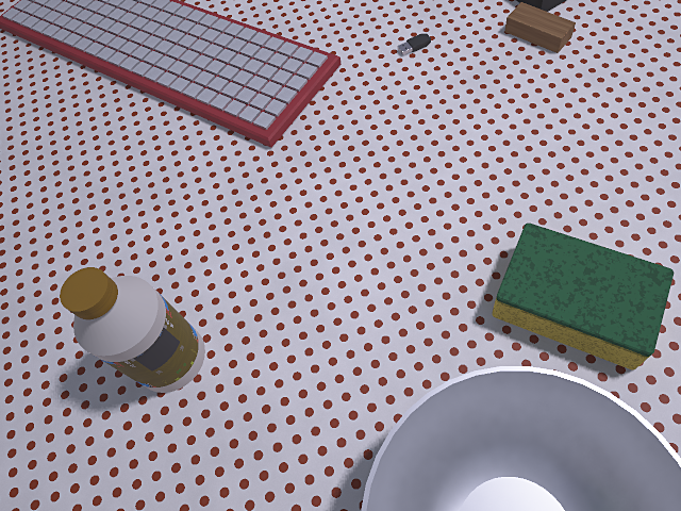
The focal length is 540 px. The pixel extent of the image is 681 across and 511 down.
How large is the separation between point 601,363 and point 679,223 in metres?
0.147

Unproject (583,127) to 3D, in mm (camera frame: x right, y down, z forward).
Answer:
(230, -121, 506)

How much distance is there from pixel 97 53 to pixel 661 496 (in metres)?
0.674

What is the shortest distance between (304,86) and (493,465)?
1.304 feet

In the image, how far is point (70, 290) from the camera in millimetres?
337

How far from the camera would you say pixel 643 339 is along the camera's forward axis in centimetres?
36.6

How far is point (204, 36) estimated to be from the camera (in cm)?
61.6

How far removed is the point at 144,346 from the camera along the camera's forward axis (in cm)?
36.5

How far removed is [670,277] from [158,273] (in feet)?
1.363

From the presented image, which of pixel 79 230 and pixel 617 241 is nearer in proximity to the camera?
pixel 617 241

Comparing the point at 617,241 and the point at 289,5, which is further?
the point at 289,5

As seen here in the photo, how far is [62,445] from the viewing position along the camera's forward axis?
0.425 m

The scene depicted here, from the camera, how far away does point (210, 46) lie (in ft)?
1.990

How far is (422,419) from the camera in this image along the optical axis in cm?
34.6

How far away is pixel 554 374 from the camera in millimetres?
329

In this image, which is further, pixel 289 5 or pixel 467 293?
pixel 289 5

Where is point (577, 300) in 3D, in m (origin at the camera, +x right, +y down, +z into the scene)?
(0.171, 0.033, 0.385)

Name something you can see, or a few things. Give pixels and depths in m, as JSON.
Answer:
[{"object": "bottle", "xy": [133, 329], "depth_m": 0.355}, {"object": "sponge", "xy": [584, 296], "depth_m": 0.386}, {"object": "keyboard", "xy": [183, 58], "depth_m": 0.603}, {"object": "block", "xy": [540, 27], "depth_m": 0.551}]
